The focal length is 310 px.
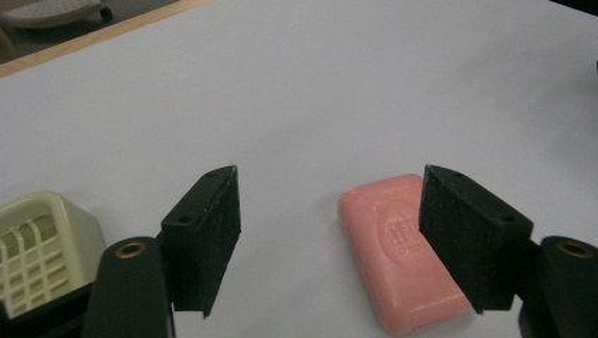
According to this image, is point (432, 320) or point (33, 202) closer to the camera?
point (432, 320)

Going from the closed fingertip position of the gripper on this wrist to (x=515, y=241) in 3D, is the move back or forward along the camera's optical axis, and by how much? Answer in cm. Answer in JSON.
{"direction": "back", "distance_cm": 4.6}

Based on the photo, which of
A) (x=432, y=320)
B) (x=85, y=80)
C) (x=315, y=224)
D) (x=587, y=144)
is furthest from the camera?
(x=85, y=80)

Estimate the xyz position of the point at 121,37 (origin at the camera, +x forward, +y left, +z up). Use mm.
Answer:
(337, 197, 147)

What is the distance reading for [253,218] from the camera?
0.653 feet

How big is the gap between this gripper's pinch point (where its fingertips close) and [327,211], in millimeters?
89

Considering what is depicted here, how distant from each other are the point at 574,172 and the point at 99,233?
318 mm

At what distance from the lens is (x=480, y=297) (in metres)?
0.074

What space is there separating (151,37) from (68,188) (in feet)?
0.638

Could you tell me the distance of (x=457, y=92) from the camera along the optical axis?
0.258 metres

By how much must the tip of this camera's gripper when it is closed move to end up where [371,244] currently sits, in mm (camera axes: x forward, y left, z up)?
(44, -28, -31)

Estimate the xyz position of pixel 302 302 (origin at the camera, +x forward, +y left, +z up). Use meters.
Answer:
(0.168, -0.002, -0.073)

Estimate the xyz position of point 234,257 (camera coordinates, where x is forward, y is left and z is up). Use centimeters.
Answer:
(18.5, 3.9, -5.3)

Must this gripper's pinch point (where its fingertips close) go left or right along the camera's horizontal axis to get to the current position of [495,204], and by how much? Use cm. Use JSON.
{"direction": "right", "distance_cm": 3.9}

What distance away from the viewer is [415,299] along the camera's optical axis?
141 millimetres

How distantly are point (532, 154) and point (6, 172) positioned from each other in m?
0.391

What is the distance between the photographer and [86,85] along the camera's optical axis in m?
0.290

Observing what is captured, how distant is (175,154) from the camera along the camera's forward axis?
0.769 ft

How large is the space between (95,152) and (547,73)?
1.266ft

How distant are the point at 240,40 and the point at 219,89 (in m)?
0.077

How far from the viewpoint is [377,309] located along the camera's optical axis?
0.150 metres

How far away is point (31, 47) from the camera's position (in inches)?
56.62

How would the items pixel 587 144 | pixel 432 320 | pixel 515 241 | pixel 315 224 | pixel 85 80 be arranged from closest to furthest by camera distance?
pixel 515 241 < pixel 432 320 < pixel 315 224 < pixel 587 144 < pixel 85 80

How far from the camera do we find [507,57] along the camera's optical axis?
0.924ft

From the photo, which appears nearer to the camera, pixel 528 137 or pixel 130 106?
pixel 528 137

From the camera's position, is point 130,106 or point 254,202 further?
point 130,106

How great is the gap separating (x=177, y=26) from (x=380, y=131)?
0.263 meters
